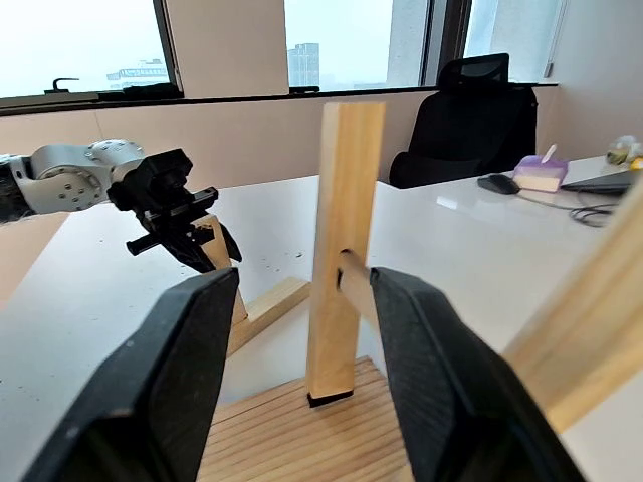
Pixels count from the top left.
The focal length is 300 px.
In this picture, how far from the camera is pixel [424, 294] (centimetres)? Leave out the unit.
Answer: 7.8
In this picture, how far from the camera is pixel [563, 167] (centimetres)? Leave out the unit.
Answer: 70.7
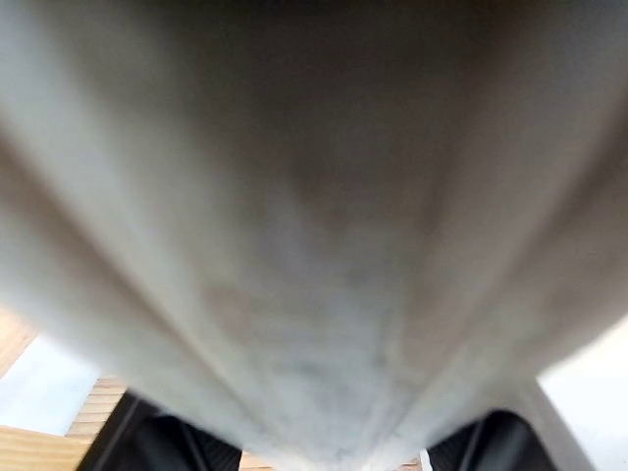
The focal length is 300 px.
In this picture, how far from the camera is the pale wooden bar at [314, 245] (centimetres)? Leave out the unit.
Answer: 5.4
In this picture, how far from the camera is pixel [165, 389] (centimetres)? Leave out the unit.
Answer: 5.4
